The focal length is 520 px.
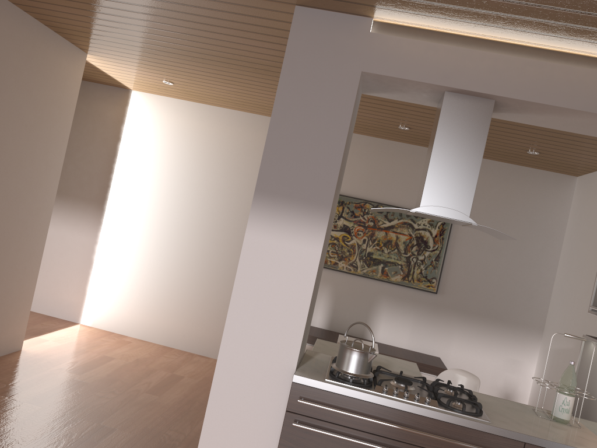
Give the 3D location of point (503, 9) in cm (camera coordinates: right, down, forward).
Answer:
(87, -91, 220)

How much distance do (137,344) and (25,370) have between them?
1.46m

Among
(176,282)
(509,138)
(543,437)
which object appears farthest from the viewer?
(176,282)

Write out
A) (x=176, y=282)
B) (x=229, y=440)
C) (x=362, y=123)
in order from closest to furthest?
(x=229, y=440) → (x=362, y=123) → (x=176, y=282)

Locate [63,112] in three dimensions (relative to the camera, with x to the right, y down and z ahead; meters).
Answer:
(-2.03, -0.96, 4.46)

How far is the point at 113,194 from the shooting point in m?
5.82

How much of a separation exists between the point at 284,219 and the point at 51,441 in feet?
6.72

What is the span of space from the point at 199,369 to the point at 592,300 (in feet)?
11.6

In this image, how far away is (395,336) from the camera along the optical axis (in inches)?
212

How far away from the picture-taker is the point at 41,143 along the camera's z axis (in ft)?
14.0

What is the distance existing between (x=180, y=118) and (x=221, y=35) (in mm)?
2565

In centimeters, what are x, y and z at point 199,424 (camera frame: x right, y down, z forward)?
(-74, 150, 387)

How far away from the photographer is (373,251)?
5.43 metres

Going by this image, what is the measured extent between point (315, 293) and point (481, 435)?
3.44ft

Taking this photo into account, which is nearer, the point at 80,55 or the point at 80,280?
the point at 80,55

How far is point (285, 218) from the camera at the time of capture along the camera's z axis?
2601mm

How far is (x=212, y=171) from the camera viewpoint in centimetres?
569

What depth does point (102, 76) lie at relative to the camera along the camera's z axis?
5458mm

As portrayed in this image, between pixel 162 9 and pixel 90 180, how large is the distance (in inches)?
129

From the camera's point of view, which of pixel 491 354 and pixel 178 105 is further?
pixel 178 105

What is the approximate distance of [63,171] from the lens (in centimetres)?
591

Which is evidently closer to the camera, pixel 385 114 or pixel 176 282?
pixel 385 114

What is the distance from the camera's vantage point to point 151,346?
5.58 metres
